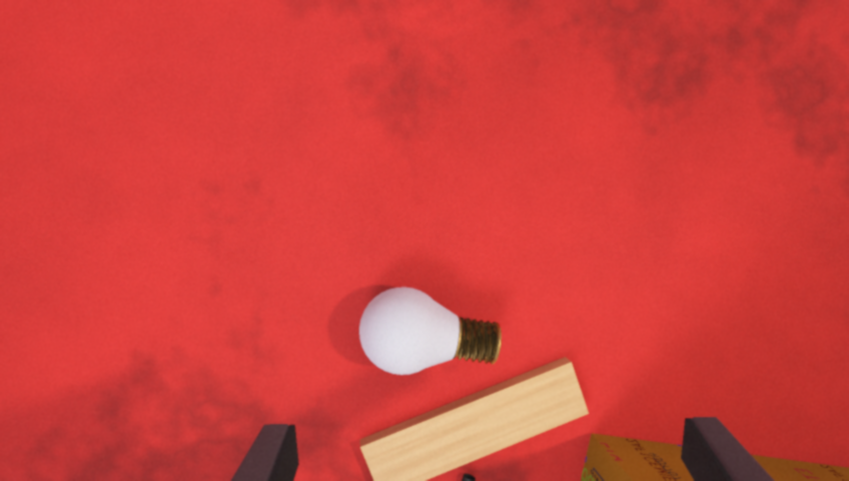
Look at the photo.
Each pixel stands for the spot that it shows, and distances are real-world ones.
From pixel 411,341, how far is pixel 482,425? About 5.0 centimeters
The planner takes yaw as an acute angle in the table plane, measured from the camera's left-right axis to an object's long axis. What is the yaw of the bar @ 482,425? About 20 degrees
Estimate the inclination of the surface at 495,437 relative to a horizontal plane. About 0 degrees
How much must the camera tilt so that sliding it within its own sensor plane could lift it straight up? About 79 degrees
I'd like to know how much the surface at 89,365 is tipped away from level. About 0 degrees
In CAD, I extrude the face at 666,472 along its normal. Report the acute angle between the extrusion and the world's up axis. About 90 degrees
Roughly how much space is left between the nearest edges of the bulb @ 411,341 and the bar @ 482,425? About 1.5 centimeters
